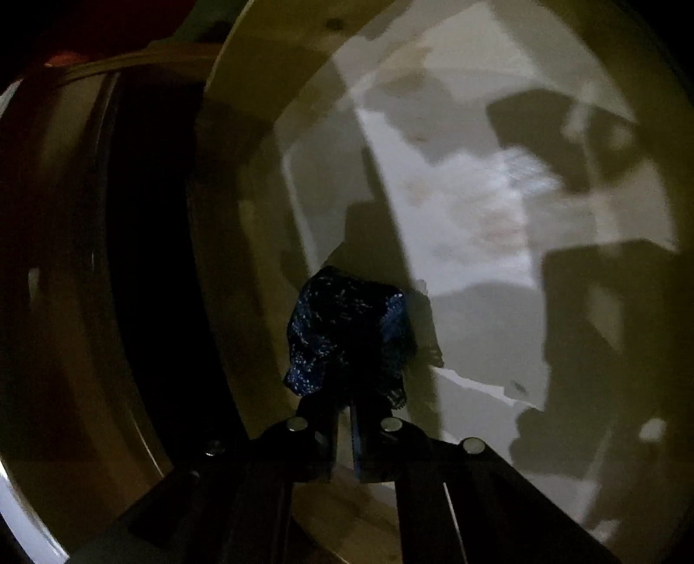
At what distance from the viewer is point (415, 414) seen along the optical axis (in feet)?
0.488

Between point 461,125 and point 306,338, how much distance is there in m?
0.118

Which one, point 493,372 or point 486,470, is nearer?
point 486,470

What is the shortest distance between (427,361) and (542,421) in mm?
70

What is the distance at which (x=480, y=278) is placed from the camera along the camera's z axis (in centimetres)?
10.3

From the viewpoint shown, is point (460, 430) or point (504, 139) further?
point (460, 430)

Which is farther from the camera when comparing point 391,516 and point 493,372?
point 391,516

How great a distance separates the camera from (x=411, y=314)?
0.445 feet

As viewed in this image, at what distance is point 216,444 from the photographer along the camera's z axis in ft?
0.213

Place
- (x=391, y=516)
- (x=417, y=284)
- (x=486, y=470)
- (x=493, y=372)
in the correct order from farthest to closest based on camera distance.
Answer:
(x=391, y=516)
(x=417, y=284)
(x=493, y=372)
(x=486, y=470)

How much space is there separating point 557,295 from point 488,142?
6.6cm

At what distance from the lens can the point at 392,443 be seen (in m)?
0.070

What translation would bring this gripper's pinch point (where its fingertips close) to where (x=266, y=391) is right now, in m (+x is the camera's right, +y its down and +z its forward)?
(-0.059, 0.037, 0.061)

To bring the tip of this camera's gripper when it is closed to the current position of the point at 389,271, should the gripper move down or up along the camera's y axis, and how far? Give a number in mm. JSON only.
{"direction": "up", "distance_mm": 49}

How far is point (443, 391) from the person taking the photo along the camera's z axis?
131 millimetres

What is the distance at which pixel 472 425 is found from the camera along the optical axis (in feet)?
0.391

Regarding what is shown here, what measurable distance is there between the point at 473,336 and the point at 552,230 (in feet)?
0.196

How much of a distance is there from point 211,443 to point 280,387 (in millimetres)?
137

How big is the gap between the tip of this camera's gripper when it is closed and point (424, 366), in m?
0.045

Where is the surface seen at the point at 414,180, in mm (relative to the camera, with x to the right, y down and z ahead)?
(34, -56, 114)

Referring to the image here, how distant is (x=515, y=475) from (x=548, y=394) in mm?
54

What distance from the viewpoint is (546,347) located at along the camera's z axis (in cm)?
8.5

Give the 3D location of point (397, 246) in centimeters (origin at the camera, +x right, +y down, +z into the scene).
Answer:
(2.8, -2.7, 13.2)

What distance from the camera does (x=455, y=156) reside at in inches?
3.75

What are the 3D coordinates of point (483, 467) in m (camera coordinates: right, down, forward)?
(0.040, 0.048, 0.058)

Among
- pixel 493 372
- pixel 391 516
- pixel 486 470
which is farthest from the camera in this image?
pixel 391 516

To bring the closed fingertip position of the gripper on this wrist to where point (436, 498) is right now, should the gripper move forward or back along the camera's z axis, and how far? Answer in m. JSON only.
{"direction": "back", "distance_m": 0.083}
